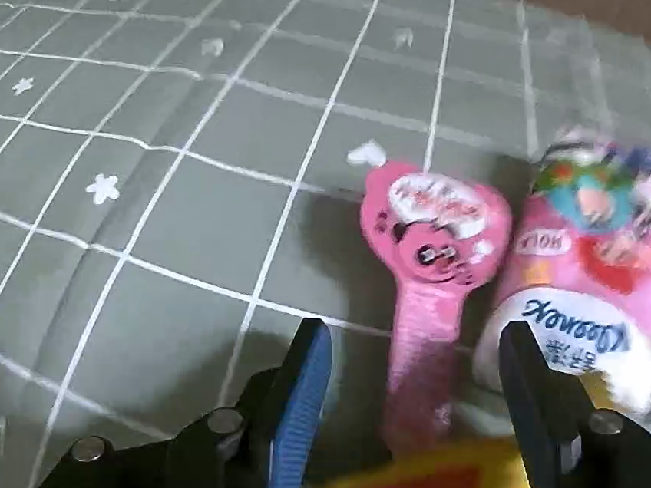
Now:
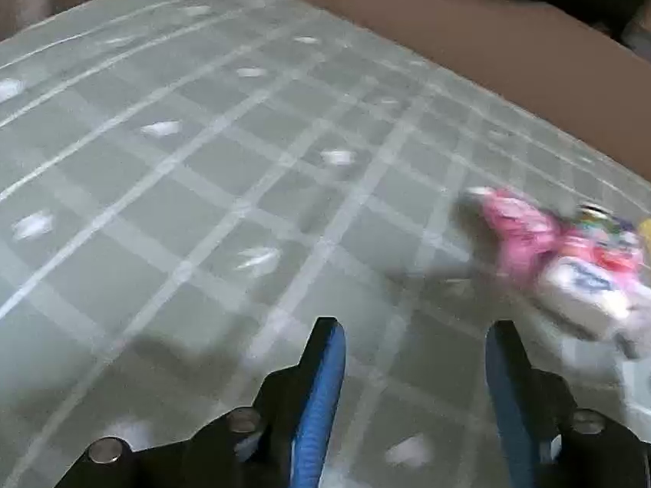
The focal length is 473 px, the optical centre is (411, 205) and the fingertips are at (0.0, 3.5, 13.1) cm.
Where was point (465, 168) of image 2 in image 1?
[344, 118]
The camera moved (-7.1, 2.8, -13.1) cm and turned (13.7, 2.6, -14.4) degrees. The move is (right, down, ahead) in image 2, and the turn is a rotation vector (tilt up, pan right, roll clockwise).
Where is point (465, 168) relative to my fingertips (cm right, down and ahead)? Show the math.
In image 1: (344, 118)
Lens distortion: small
Corrected for the turn = (344, 118) rotated by (-13.7, -2.6, 14.4) degrees = (333, 214)
Parallax in x = 333 - 465 = -132 px
Pixels from centre = 333 - 411 = -78 px
Depth = (focal length * move right - pixels from centre * move ahead) / parallax = (473 * (-7.1) - (-78) * (-13.1)) / (-132) = (-3358.3 - 1021.8) / (-132) = -4380.1 / (-132) = 33.2 cm
Right of the camera = (x - centre x) * depth / focal length = (465 - 411) * 33.2 / 473 = 3.8 cm
Down from the camera = (y - centre y) * depth / focal length = (168 - 205) * 33.2 / 473 = -2.6 cm
Offset = (right, down, depth) - fingertips = (3.8, -2.6, 33.2) - (0.0, 3.5, 13.1) = (3.8, -6.1, 20.1) cm
If I closed now, would that point be between the fingertips? no
